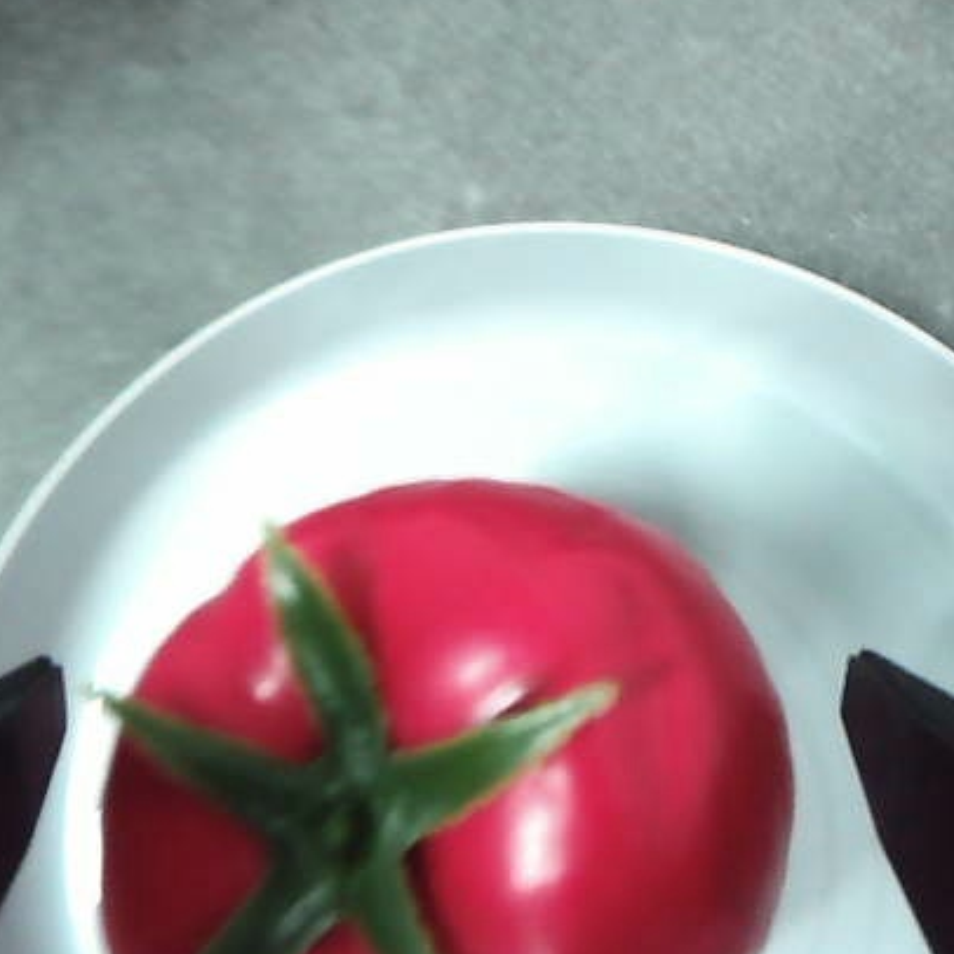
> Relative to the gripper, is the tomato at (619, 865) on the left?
no
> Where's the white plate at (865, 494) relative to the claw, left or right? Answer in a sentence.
Horizontally, the white plate at (865, 494) is offset from the gripper to the right.
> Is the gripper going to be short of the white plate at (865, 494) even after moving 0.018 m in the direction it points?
yes
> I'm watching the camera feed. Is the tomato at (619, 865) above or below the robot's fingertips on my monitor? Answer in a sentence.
In the shot, the tomato at (619, 865) is below the robot's fingertips.
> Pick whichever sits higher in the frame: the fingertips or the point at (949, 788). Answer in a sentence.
In the frame, the fingertips appear higher than the point at (949, 788).
